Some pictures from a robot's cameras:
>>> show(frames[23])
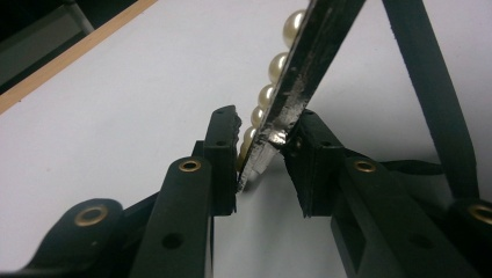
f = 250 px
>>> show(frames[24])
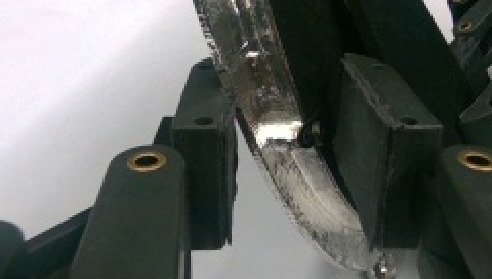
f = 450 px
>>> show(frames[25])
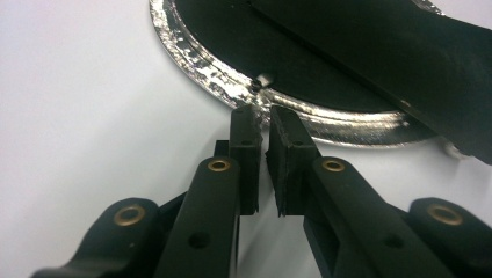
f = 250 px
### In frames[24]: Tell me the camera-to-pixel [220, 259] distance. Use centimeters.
Around 16.7 centimeters

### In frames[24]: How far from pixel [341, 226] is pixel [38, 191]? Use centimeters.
Around 12.5 centimeters

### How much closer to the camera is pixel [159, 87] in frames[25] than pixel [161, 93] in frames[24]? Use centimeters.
9.5 centimeters

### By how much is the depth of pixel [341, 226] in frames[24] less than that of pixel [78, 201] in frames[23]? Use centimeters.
6.4 centimeters

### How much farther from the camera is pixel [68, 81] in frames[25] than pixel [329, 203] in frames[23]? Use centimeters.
3.7 centimeters

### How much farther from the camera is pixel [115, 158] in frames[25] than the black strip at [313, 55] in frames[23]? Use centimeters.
4.7 centimeters

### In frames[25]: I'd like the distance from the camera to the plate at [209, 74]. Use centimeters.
Around 10.9 centimeters

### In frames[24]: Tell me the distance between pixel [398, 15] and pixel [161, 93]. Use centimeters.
Around 12.8 centimeters

